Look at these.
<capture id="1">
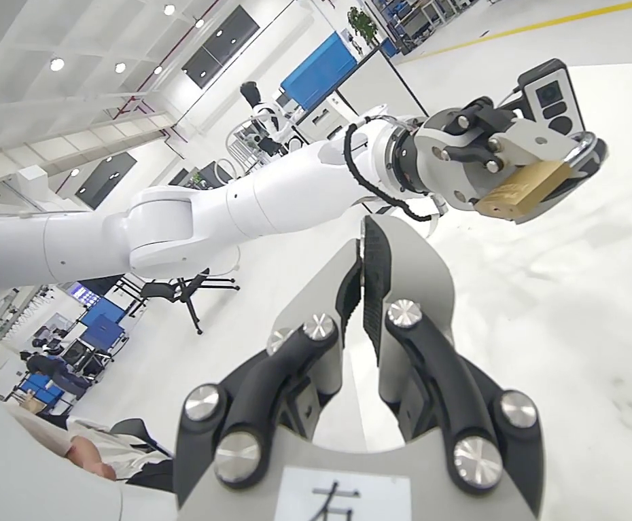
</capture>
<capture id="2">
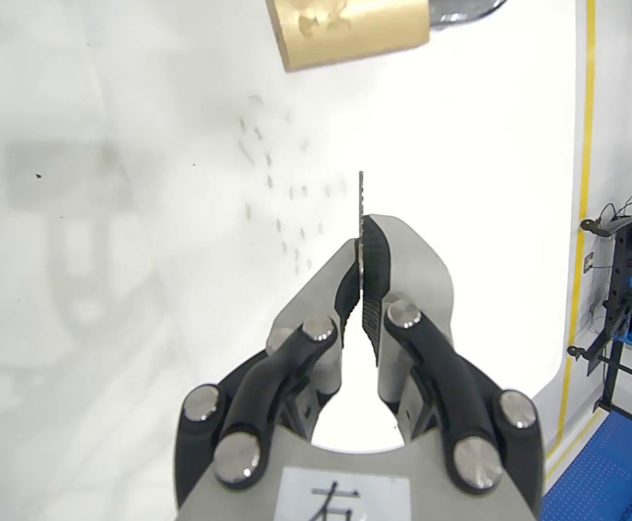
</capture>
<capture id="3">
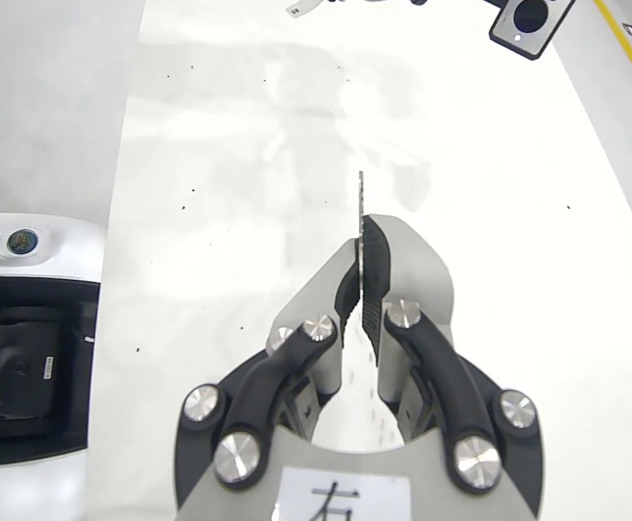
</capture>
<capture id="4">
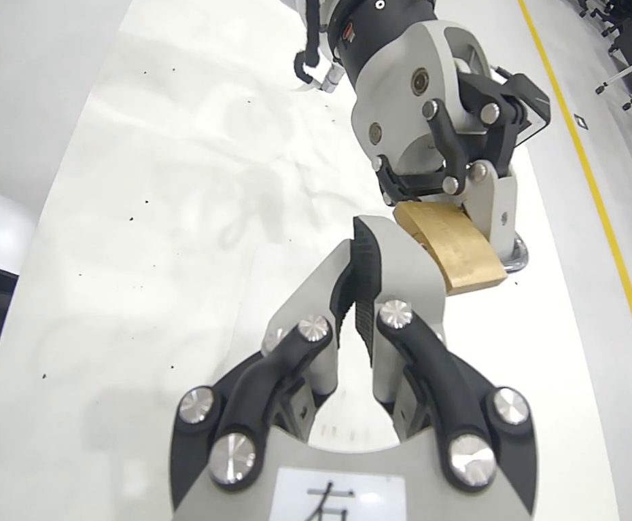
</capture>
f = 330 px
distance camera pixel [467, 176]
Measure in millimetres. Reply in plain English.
Looks like 133 mm.
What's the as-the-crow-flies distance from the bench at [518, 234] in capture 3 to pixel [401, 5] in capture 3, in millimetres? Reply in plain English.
It's about 377 mm.
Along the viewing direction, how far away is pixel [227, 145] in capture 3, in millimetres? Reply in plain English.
354 mm or so.
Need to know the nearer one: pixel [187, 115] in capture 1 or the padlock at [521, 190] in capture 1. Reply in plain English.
The padlock at [521, 190] in capture 1, I think.
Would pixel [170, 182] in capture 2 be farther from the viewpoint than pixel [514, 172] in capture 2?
no
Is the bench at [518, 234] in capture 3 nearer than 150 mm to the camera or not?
no
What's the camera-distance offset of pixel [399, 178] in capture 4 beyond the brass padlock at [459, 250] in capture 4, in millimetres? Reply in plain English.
33 mm behind.
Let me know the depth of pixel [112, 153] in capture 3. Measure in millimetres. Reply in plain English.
Maybe 1159 mm.
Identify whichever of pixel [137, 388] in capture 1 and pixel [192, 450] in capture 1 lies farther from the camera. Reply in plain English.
Probably pixel [137, 388] in capture 1.
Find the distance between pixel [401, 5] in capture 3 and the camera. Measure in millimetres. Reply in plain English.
440 mm, roughly.
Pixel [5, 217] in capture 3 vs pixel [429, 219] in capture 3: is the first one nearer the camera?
no
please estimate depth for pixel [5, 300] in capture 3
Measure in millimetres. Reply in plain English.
Roughly 632 mm.
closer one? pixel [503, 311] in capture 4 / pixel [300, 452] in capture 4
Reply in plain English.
Pixel [300, 452] in capture 4, by the look of it.
